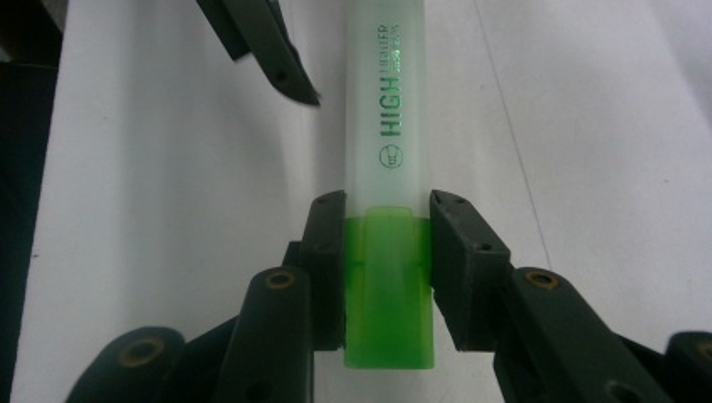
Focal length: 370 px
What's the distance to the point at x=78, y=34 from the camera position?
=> 170mm, roughly.
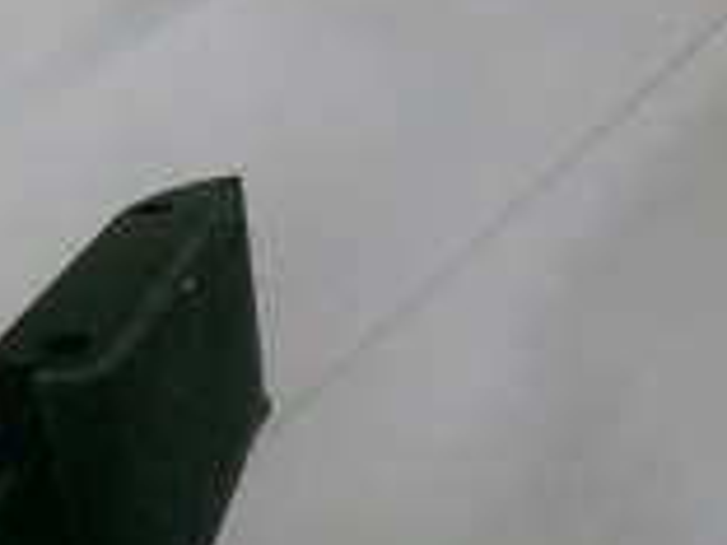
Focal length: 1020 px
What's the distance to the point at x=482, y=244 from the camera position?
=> 188mm, roughly.
